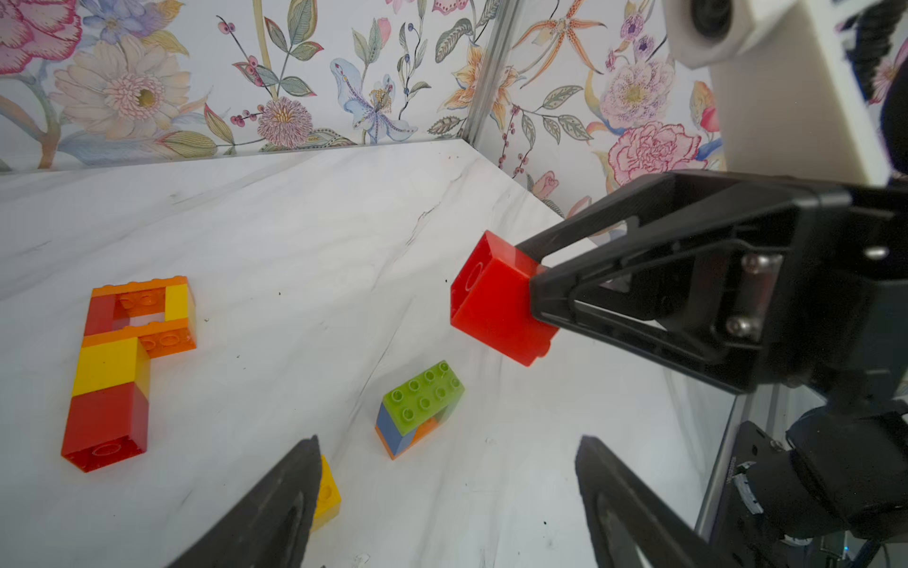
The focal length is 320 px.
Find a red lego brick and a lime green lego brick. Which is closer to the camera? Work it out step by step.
Red lego brick: at (490, 288), depth ~ 11.4 cm
Lime green lego brick: at (433, 389), depth ~ 26.6 cm
Depths: 11.4 < 26.6
Closer to the camera: red lego brick
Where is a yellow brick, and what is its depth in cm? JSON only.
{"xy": [115, 363], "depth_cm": 23.6}
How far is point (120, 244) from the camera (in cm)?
34.0
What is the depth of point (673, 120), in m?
0.553
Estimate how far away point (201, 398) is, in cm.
26.5
